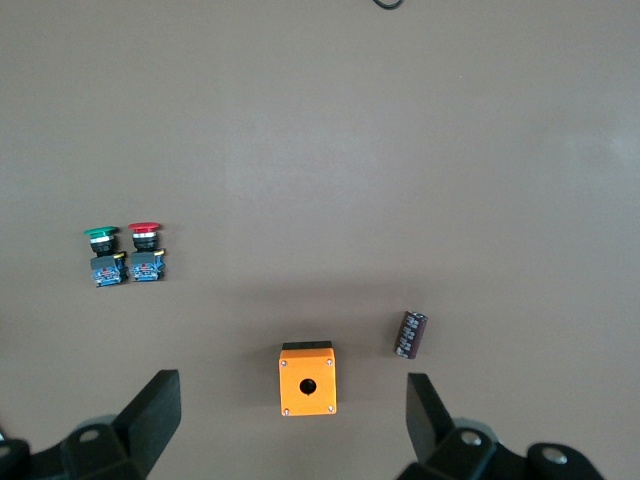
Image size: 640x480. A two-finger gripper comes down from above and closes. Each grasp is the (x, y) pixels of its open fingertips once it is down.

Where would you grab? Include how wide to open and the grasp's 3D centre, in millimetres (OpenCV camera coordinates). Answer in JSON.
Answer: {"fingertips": [[274, 377], [340, 374]], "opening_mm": 90, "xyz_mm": [-20, 185, 531]}

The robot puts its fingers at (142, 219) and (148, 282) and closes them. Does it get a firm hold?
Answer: Yes

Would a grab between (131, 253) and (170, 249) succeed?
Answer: Yes

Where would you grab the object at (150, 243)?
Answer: [[152, 282], [153, 219]]

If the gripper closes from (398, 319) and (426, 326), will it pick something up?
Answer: Yes

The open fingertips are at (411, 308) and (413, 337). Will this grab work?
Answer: No

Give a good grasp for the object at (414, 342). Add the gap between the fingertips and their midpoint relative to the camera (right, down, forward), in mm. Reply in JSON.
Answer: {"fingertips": [[394, 328], [424, 337]], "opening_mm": 47, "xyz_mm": [125, 132, 557]}

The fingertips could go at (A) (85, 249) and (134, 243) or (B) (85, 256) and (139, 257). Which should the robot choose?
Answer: A

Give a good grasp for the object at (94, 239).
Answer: [[104, 223], [115, 287]]

